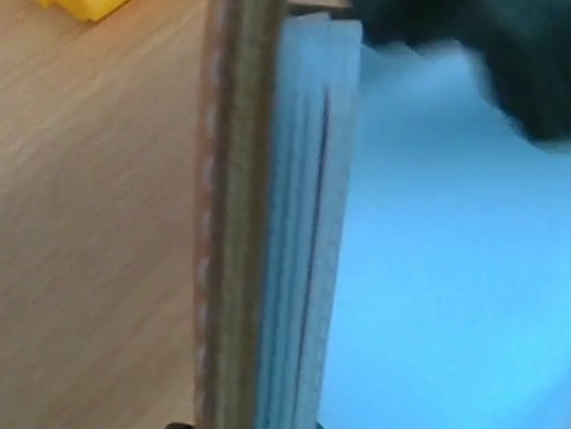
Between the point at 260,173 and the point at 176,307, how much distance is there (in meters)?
0.289

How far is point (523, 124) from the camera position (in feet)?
0.217

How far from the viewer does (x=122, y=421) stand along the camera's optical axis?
0.996 ft

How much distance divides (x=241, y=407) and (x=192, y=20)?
0.426m

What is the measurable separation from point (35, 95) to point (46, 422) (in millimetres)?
203

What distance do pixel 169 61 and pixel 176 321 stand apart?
7.17 inches

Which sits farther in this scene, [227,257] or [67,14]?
[67,14]

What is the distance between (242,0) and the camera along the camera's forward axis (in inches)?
2.14

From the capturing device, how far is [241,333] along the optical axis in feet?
0.202

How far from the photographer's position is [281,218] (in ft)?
0.201

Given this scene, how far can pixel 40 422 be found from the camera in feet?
0.978

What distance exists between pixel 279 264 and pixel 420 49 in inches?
1.84

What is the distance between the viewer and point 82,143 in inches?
15.30

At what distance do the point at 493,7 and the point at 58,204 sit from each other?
0.334 meters

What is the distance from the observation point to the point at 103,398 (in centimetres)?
30.8

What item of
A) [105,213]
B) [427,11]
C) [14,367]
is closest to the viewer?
[427,11]

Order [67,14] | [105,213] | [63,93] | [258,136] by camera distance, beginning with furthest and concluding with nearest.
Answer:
1. [67,14]
2. [63,93]
3. [105,213]
4. [258,136]

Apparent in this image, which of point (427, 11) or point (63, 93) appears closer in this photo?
point (427, 11)

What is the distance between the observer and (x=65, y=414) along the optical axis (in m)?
0.302

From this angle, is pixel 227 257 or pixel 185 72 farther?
pixel 185 72

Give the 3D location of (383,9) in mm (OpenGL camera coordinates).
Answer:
(12, 26, -88)

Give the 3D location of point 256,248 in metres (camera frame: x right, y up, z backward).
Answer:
(-0.003, -0.003, -0.060)

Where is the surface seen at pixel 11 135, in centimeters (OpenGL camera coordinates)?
(-16.0, 4.6, -38.7)
